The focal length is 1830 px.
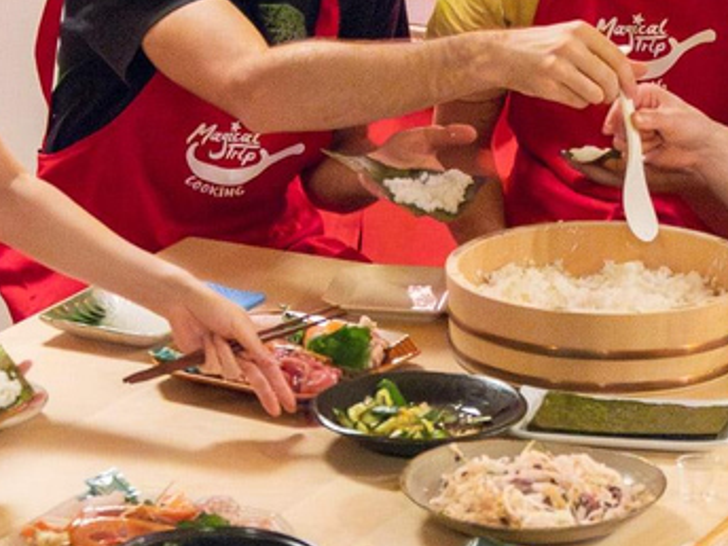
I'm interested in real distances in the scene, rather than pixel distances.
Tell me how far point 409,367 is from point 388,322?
177 mm

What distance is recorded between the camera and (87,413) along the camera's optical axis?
2.37 metres

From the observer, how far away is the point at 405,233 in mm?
4195

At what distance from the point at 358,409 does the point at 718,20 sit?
3.74 feet

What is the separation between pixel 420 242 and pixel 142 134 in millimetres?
1239

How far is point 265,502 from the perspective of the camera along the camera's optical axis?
211 cm

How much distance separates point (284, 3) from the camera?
3.14 m

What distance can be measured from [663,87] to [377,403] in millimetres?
935

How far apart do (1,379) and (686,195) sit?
4.26 feet

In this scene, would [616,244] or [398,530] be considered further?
[616,244]

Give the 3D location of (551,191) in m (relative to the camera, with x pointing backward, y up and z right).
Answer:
(-3.21, 0.14, 0.33)

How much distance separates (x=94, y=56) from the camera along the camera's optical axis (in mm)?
3097

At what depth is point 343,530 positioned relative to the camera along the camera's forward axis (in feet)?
6.68

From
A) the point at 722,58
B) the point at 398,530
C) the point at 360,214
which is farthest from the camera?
the point at 360,214

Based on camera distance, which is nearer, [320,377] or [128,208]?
[320,377]

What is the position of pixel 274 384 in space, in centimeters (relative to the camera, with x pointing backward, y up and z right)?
(-233, -14, -11)

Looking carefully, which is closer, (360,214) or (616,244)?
(616,244)

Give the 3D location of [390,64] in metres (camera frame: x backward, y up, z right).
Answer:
(-2.67, 0.30, 0.04)

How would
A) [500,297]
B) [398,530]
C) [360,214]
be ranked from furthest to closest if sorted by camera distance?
[360,214]
[500,297]
[398,530]

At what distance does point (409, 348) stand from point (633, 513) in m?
0.61

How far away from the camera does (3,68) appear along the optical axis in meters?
5.44

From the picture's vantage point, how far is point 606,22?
3.10 meters

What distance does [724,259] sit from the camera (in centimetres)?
261
